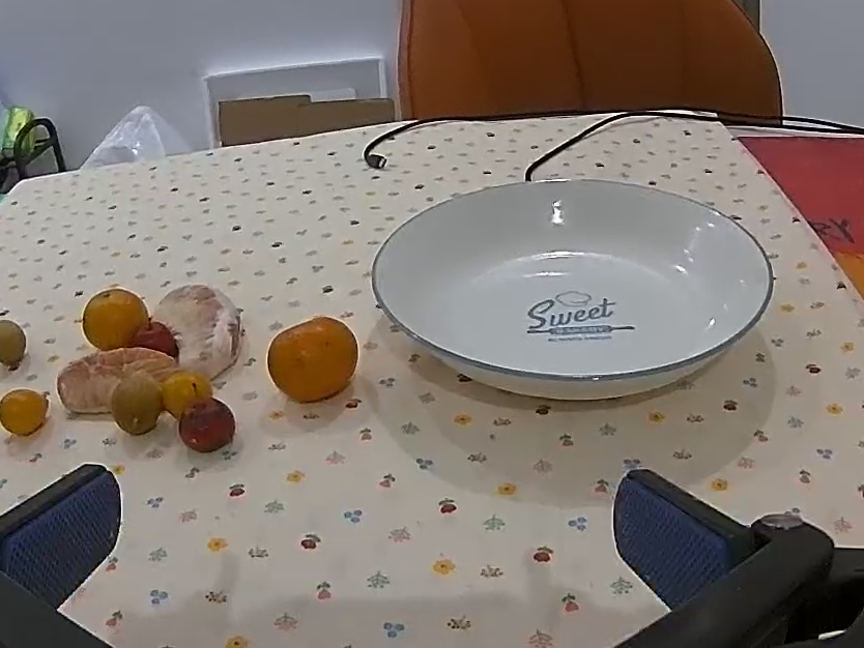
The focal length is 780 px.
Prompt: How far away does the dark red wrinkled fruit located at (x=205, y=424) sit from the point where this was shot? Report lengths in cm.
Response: About 34.4 cm.

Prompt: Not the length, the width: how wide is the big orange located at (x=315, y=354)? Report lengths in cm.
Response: About 4.4 cm.

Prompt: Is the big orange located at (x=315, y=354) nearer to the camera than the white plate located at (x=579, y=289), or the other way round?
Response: The big orange.

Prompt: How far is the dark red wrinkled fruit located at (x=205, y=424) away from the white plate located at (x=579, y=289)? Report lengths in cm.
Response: About 21.6 cm.

